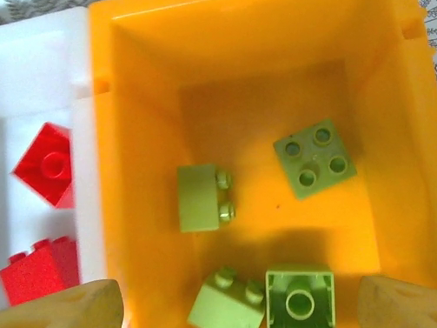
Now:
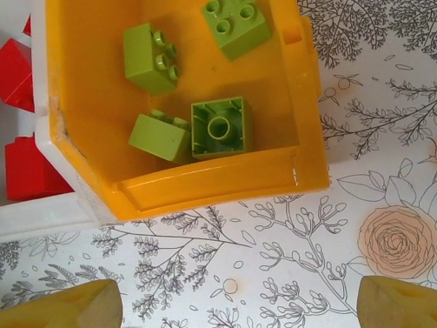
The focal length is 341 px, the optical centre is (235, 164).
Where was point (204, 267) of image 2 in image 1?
out of view
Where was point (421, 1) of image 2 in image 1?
out of view
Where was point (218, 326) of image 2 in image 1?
out of view
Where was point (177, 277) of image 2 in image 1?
out of view
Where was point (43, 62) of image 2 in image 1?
[96, 260]
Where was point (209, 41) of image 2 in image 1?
[272, 170]
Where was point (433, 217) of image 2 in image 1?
out of view
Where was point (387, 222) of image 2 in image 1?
out of view
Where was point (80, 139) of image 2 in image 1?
out of view
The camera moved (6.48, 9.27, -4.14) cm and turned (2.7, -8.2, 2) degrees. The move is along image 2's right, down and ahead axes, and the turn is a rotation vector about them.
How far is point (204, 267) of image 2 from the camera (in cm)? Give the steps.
In image 1: out of view, so can't triangulate
Depth ≈ 20.9 cm
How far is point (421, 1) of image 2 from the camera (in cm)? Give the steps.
In image 1: out of view, so can't triangulate
Depth ≈ 19.1 cm
